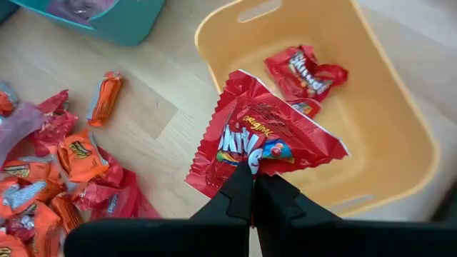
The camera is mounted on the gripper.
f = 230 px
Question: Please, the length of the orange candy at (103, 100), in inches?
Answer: 2.9 inches

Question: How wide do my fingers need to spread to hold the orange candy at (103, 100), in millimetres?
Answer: 25 millimetres

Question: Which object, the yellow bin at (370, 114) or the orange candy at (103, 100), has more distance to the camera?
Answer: the orange candy

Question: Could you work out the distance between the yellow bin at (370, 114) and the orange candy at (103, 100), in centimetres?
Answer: 30.0 centimetres

